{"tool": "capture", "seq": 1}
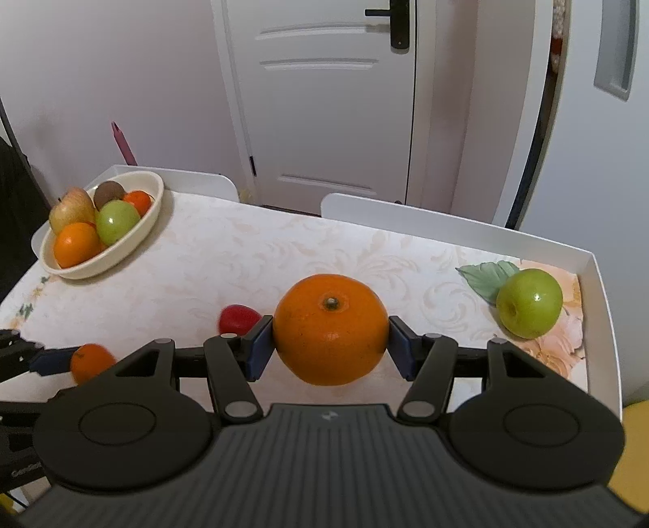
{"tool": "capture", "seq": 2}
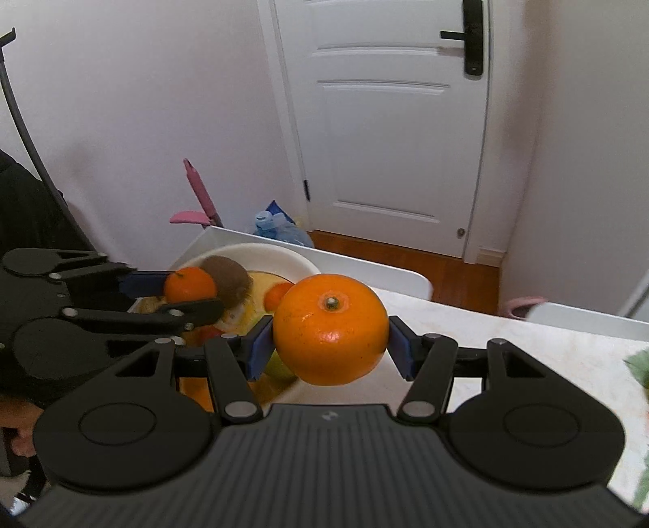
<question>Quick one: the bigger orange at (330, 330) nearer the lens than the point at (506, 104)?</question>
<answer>Yes</answer>
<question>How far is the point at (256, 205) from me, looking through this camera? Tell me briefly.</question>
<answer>Maybe 121 centimetres.</answer>
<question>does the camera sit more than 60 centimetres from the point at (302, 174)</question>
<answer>Yes</answer>
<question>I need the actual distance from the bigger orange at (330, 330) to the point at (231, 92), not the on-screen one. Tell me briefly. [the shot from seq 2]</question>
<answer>approx 105 centimetres</answer>
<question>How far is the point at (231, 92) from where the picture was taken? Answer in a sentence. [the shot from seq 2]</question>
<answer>I'd say 92 centimetres.</answer>
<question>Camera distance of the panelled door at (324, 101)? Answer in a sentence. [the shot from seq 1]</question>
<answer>That's 110 centimetres.</answer>
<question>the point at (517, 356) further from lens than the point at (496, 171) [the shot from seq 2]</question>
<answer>No</answer>
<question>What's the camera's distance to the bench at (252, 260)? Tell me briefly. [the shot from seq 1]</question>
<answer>Looks like 28 centimetres.</answer>
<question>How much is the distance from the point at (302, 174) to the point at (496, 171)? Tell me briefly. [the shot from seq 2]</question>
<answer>Roughly 85 centimetres.</answer>
